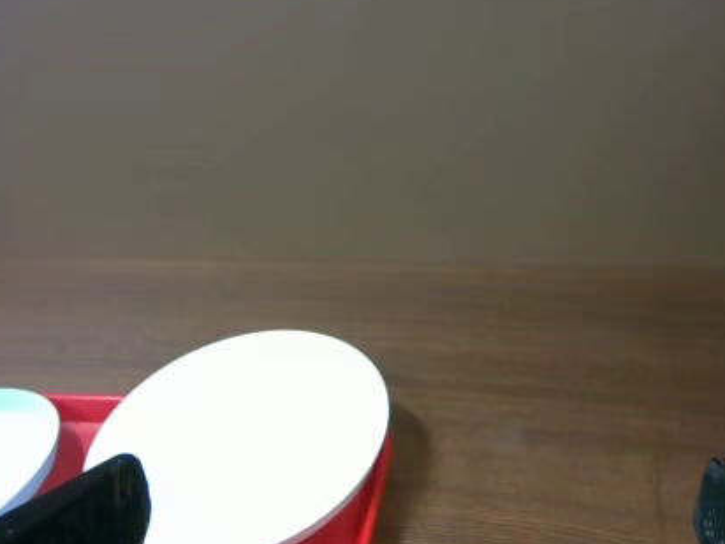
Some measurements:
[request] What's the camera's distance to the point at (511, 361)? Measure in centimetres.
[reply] About 44.4 centimeters.
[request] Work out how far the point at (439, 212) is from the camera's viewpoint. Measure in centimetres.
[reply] About 61.0 centimeters.
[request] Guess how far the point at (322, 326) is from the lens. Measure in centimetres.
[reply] About 52.7 centimeters.
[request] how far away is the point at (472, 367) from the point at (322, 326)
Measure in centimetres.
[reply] About 15.0 centimeters.
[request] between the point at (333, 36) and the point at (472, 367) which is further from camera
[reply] The point at (333, 36).
